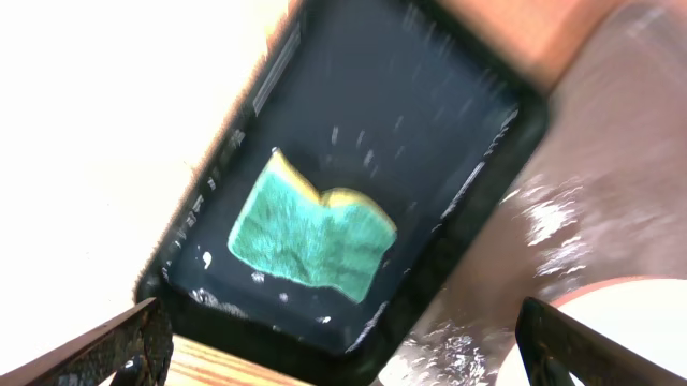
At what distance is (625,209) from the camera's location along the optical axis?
296 millimetres

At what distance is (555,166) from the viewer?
10.68 inches

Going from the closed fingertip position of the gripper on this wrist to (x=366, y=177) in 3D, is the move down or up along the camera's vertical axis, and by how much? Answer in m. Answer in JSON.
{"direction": "up", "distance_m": 0.045}

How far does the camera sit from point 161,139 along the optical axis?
218 millimetres

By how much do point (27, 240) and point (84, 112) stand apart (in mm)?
94

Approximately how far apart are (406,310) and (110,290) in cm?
21.7

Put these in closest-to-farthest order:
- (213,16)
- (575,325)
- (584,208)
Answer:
(575,325)
(213,16)
(584,208)

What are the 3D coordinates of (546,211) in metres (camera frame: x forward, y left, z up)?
(0.283, -0.165, -0.014)

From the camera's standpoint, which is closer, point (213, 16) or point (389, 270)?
point (213, 16)

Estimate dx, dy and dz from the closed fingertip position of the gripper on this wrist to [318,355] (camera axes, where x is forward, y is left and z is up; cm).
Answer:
(18.9, 2.1, -9.9)

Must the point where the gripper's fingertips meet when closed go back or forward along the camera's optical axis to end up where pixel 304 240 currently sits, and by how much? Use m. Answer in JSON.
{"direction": "forward", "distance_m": 0.133}

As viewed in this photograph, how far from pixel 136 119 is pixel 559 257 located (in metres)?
0.34

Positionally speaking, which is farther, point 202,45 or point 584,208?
point 584,208

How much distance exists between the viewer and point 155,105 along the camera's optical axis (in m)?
0.21

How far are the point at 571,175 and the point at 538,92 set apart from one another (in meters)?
0.08

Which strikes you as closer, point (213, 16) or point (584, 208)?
point (213, 16)

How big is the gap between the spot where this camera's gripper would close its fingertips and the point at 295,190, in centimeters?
13.1

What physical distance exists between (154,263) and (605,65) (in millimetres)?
354

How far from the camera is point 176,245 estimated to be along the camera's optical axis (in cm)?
23.7

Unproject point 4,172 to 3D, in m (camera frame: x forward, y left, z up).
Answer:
(0.207, 0.204, 0.013)

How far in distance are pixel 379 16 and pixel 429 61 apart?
4.4 cm

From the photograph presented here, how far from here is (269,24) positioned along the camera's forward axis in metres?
0.21

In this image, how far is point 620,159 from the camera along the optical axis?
0.919 ft

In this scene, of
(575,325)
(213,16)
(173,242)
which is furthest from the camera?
(173,242)

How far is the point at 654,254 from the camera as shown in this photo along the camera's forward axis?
318 mm

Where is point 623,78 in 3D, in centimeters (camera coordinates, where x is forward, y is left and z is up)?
(25.9, -20.9, 8.7)

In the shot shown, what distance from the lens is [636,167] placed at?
28.5 cm
